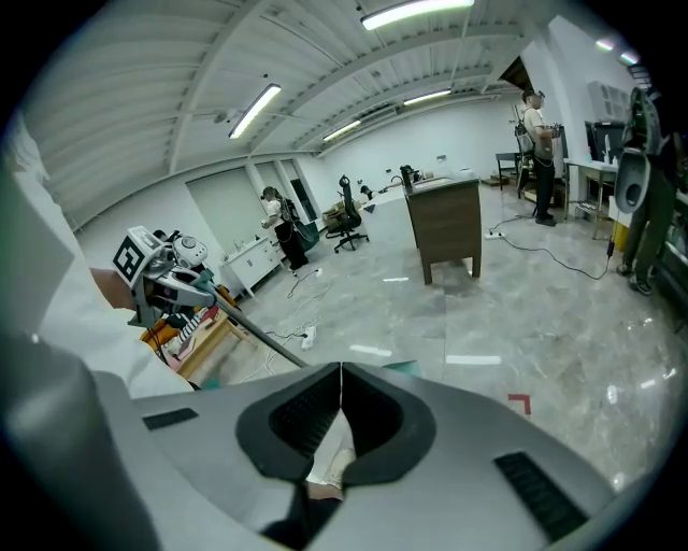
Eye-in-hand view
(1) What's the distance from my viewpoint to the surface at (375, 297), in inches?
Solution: Roughly 55.5 inches from the viewpoint.
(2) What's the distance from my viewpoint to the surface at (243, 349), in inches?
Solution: Roughly 59.5 inches from the viewpoint.
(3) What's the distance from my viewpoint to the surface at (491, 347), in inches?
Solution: Roughly 26.1 inches from the viewpoint.
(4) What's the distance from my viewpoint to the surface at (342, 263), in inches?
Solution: Roughly 91.4 inches from the viewpoint.
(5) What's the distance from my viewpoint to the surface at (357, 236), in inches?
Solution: Roughly 108.7 inches from the viewpoint.
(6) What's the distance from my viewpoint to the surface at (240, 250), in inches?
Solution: Roughly 104.4 inches from the viewpoint.
